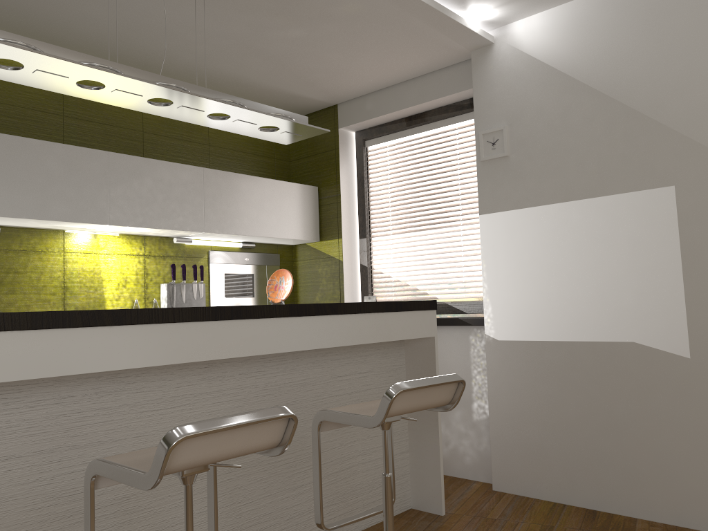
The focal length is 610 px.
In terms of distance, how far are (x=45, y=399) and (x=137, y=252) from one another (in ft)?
6.96

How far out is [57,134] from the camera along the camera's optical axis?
3.67m

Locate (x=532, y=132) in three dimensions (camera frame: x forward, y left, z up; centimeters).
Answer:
(352, -102, 76)

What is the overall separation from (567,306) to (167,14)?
2.64m

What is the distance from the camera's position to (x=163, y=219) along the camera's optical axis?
3.79 metres

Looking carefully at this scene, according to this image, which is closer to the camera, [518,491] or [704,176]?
[704,176]

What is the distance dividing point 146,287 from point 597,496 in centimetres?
297

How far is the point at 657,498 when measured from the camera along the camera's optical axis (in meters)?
3.03

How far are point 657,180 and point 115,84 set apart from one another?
2545 mm

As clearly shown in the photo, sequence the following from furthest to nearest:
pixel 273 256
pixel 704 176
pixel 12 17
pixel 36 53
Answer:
pixel 273 256
pixel 12 17
pixel 704 176
pixel 36 53

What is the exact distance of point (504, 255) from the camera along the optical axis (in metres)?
3.62

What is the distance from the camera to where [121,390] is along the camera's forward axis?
2.18m

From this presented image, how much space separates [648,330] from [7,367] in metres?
2.80

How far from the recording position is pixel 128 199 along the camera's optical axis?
3629 millimetres

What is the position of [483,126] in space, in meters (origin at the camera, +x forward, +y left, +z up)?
(3.73, -0.79, 0.85)

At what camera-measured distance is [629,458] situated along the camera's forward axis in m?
3.12

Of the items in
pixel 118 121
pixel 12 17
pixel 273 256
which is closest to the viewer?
pixel 12 17

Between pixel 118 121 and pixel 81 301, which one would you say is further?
pixel 118 121

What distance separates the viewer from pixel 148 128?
4.13m

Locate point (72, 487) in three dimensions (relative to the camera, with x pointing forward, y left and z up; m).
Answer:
(2.03, 0.93, -0.74)

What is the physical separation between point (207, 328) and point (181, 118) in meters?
1.06

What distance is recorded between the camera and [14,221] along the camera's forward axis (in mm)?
3270

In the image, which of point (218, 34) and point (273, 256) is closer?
point (218, 34)
